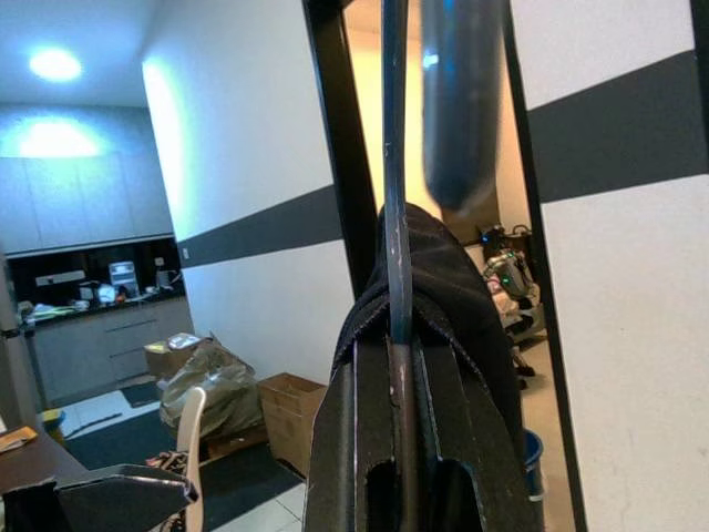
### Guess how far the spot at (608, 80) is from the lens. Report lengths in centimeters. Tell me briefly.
The spot at (608, 80) sits 86.5 cm from the camera.

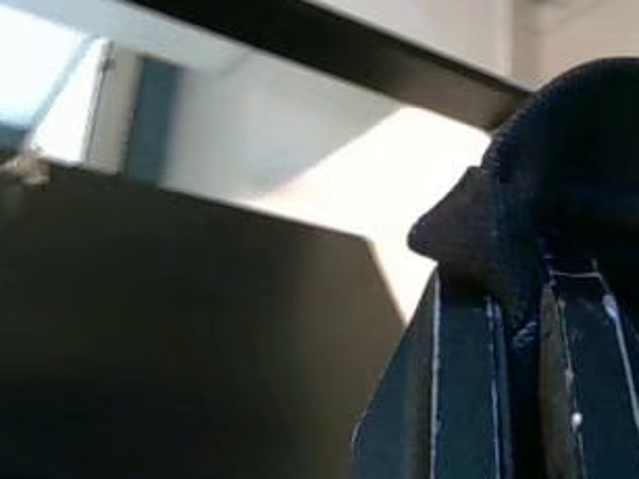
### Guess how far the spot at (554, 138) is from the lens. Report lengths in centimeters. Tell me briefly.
The spot at (554, 138) sits 10.4 cm from the camera.

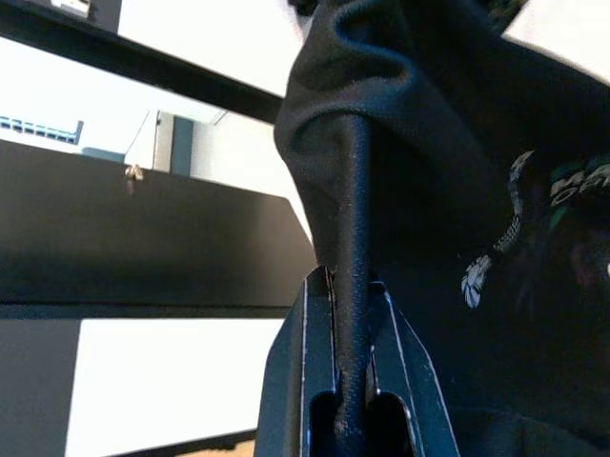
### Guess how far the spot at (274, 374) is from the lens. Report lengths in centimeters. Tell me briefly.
The spot at (274, 374) sits 7.3 cm from the camera.

